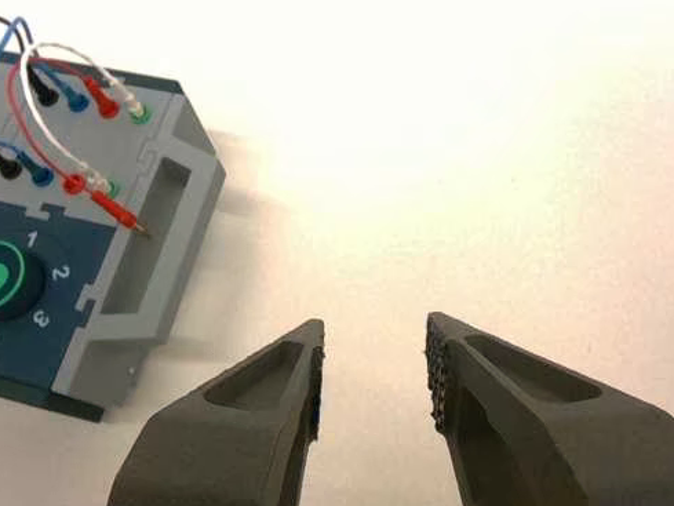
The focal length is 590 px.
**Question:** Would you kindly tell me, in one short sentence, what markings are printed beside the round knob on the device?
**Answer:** The numbers 1, 2 and 3 are printed beside it in a light color.

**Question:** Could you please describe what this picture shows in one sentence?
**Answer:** Two dark gripper fingers reach in from the bottom over a pale, mostly empty surface, with a grey and dark blue device with colored wires plugged into it at the left.

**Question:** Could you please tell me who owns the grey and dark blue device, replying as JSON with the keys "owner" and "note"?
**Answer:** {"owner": null, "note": "I can't tell who owns the device from this photo."}

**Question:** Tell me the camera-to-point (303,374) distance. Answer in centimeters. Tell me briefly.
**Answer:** The distance between the lens and point (303,374) is 10.5 centimetres.

